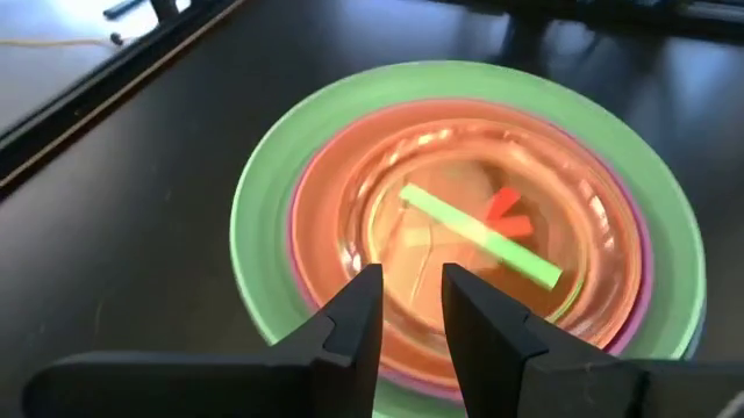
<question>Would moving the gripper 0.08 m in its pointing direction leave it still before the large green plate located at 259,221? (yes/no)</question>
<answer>Yes</answer>
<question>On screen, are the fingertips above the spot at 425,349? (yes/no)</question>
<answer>Yes</answer>
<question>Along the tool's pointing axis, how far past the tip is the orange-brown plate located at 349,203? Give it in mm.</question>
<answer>105 mm</answer>
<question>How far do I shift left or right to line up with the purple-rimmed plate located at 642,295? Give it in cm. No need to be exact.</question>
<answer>11 cm right</answer>
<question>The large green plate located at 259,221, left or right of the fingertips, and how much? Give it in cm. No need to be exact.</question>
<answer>7 cm left</answer>
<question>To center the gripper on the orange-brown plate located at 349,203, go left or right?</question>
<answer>Left</answer>
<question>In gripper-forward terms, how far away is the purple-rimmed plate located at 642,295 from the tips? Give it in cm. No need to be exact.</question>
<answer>5 cm</answer>
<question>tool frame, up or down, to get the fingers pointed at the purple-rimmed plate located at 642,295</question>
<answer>Down</answer>
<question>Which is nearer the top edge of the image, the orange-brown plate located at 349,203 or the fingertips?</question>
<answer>The orange-brown plate located at 349,203</answer>
